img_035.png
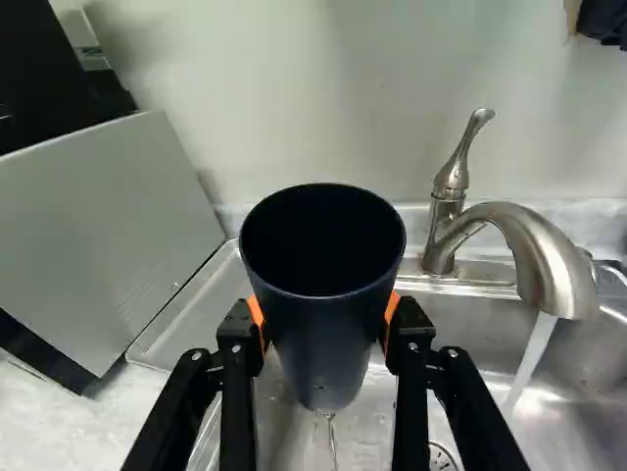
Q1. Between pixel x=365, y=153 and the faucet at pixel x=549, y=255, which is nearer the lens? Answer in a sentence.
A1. Of the faucet at pixel x=549, y=255 and pixel x=365, y=153, nearest the camera position is the faucet at pixel x=549, y=255.

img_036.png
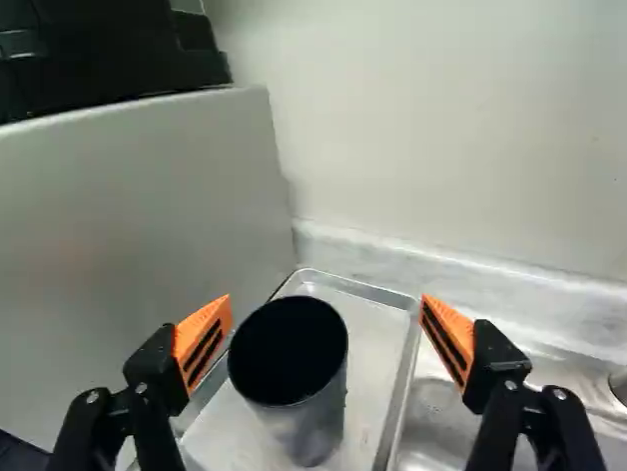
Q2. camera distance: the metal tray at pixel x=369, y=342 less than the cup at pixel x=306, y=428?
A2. No.

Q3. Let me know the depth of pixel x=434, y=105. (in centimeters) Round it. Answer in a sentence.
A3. Pixel x=434, y=105 has a depth from the camera of 29cm.

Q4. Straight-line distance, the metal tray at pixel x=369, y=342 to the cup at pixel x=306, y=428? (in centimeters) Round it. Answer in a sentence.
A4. The distance of the metal tray at pixel x=369, y=342 from the cup at pixel x=306, y=428 is about 20cm.

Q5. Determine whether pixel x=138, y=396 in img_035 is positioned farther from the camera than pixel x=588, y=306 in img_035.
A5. Yes.

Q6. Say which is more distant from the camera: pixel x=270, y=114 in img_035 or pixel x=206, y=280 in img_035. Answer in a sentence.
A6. For pixel x=270, y=114 in img_035 versus pixel x=206, y=280 in img_035, the deeper object is pixel x=206, y=280 in img_035.

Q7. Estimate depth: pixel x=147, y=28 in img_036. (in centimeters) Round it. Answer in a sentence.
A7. As far as I can tell, pixel x=147, y=28 in img_036 is 21cm from the camera.

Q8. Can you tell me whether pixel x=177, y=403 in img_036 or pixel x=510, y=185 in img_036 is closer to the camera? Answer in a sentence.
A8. Looking at pixel x=177, y=403 in img_036 and pixel x=510, y=185 in img_036, what sits nearer the lens is pixel x=177, y=403 in img_036.

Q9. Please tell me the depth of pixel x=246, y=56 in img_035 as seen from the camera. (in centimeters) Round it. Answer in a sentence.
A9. The z-distance from the camera to pixel x=246, y=56 in img_035 is 40cm.

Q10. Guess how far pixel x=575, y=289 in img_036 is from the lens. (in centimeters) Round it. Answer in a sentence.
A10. Looking through the camera, pixel x=575, y=289 in img_036 is about 29cm away.

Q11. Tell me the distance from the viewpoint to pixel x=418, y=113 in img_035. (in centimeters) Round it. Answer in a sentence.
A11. Pixel x=418, y=113 in img_035 appears at a camera distance of 39cm.

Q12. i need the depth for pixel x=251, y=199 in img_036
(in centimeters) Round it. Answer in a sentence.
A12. Pixel x=251, y=199 in img_036 sits 31cm from the camera.

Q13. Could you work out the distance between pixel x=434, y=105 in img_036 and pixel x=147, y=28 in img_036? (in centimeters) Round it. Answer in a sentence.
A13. From pixel x=434, y=105 in img_036 to pixel x=147, y=28 in img_036 it is 30cm.

